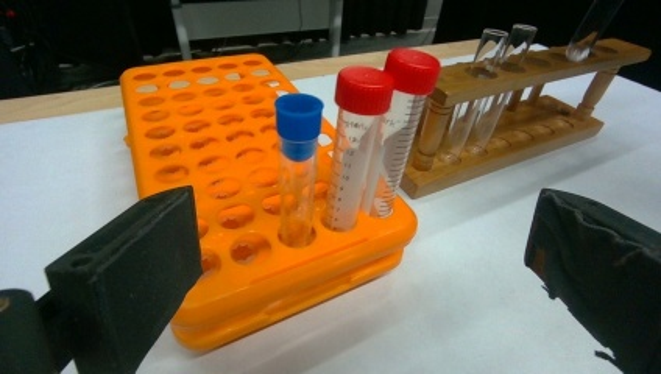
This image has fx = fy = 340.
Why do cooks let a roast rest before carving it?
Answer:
Resting helps the meat hold on to its juices when it is cut.
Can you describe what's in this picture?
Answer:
A black gripper is open in front of an orange rack holding capped tubes, with a wooden rack of glass tubes behind it on a white surface.
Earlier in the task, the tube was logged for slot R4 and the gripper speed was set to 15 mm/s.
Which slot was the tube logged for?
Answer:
Slot R4.
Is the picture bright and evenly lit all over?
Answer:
No, the tabletop is well lit but the background is quite dark.
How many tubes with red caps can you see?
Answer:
There are two tubes with red caps.
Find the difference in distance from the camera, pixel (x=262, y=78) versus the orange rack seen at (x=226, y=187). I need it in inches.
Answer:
4 inches
